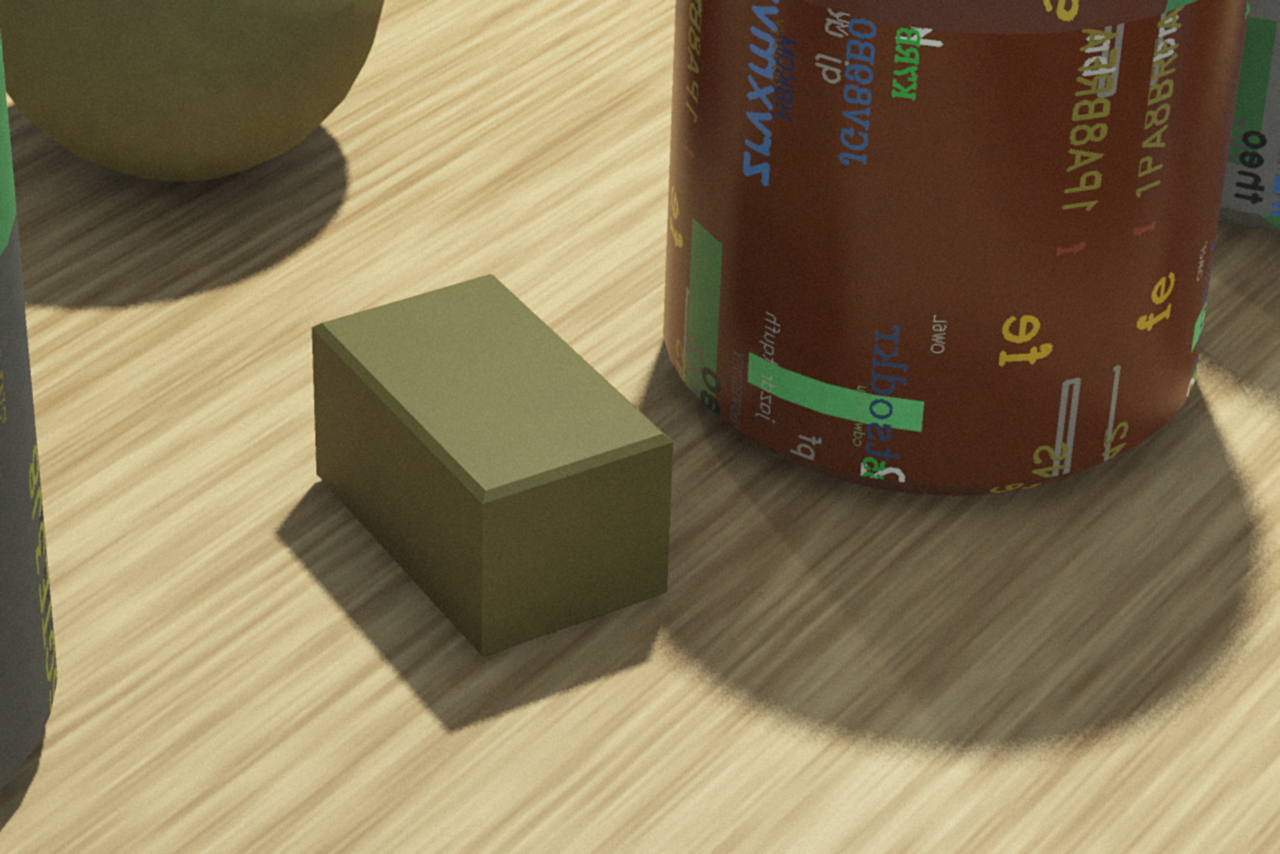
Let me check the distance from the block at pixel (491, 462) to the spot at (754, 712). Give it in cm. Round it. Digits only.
5

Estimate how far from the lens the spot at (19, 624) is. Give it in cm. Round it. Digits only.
40

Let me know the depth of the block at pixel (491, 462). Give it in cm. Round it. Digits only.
43

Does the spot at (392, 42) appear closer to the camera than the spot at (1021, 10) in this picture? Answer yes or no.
no

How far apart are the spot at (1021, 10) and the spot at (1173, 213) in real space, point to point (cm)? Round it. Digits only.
4

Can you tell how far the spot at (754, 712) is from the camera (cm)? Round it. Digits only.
43

